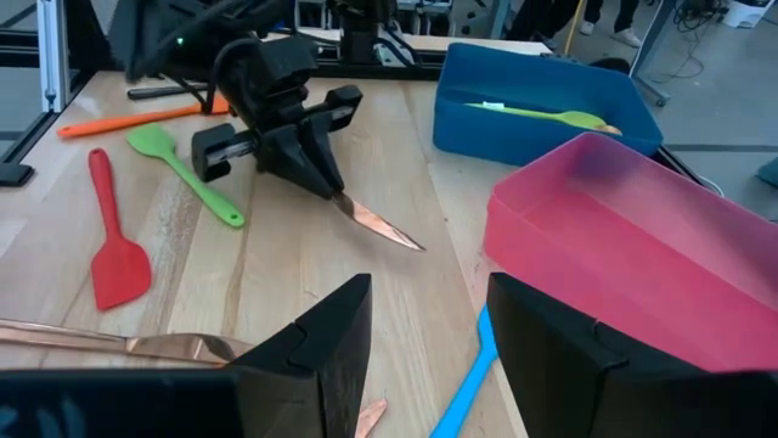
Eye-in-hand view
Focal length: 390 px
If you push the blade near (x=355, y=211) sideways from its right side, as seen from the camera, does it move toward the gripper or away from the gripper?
away from the gripper
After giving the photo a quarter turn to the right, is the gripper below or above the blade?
below
